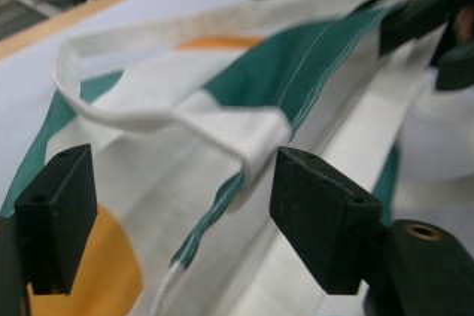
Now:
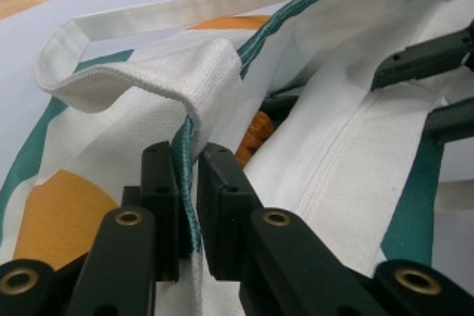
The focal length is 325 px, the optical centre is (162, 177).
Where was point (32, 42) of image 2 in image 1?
[28, 77]
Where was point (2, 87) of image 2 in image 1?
[3, 117]
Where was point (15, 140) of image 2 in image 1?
[16, 163]
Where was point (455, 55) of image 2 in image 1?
moved
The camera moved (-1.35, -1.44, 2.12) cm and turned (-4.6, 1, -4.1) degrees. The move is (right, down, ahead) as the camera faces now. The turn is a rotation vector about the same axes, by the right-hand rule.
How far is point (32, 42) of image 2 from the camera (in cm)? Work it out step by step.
Match in image 1: (28, 77)
Lens distortion: small
Without the rotation = (28, 77) rotated by (4.6, -1, 4.1) degrees = (26, 37)
Shift in x = 26 - 32 = -6 px, too small to triangulate
Estimated depth ≈ 32.2 cm
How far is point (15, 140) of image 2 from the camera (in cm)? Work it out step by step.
Match in image 1: (16, 163)
Lens distortion: small
Without the rotation = (16, 163) rotated by (4.6, -1, 4.1) degrees = (10, 126)
Shift in y = 126 - 140 = -14 px
Pixels from centre = 126 - 177 = -51 px
Depth = (focal length * move down - pixels from centre * move ahead) / shift = (325 * (-1.44) - (-51) * 2.12) / (-14) = (-468 - (-108.12)) / (-14) = -359.88 / (-14) = 25.7 cm
